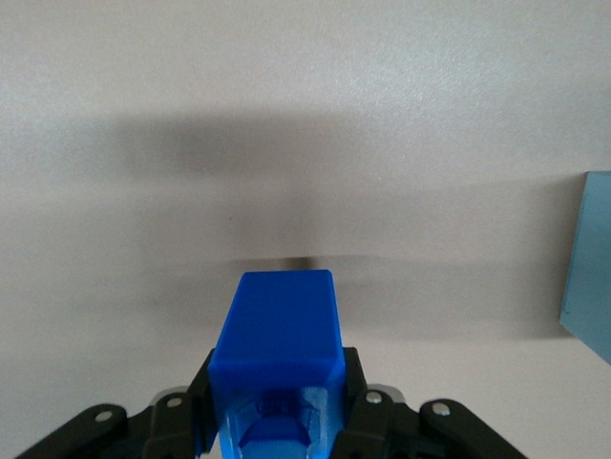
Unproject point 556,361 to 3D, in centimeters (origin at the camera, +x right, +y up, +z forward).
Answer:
(15.3, -8.2, 22.7)

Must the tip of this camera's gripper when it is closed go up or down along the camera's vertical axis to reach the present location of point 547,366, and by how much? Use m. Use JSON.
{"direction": "down", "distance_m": 0.032}

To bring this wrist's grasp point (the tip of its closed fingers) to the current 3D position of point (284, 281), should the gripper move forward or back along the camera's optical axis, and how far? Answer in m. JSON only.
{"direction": "forward", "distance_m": 0.021}

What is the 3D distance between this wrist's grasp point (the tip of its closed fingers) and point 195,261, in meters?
0.09

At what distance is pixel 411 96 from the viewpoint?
0.18 meters

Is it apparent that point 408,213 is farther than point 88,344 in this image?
No

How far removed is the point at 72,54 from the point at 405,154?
0.17m

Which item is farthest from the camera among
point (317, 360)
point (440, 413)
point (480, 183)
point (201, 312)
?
point (201, 312)

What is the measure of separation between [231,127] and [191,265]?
0.267ft

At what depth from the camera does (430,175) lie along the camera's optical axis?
0.20m

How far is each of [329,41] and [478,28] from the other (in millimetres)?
71

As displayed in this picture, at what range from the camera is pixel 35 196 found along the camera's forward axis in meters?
0.20

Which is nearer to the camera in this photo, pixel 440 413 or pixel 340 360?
pixel 440 413

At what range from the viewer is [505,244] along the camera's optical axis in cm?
20.5

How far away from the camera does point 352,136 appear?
0.19 metres

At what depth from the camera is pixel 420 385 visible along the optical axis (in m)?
0.23

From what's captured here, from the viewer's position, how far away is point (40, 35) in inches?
7.00

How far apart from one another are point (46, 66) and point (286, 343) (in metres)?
0.18

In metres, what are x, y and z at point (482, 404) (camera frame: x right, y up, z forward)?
(0.113, -0.114, 0.237)

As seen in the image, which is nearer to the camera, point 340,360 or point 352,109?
point 340,360

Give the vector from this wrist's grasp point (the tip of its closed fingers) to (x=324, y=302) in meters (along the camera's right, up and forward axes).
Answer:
(0.016, 0.022, 0.002)

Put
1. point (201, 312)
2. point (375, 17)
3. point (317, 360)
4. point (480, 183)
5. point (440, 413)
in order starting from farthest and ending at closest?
point (201, 312), point (480, 183), point (375, 17), point (317, 360), point (440, 413)

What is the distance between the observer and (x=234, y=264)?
0.21 meters

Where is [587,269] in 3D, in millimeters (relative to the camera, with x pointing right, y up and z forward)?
(146, -20, 191)

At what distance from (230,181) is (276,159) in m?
0.03

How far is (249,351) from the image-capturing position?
12.6 cm

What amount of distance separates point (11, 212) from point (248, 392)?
18.1cm
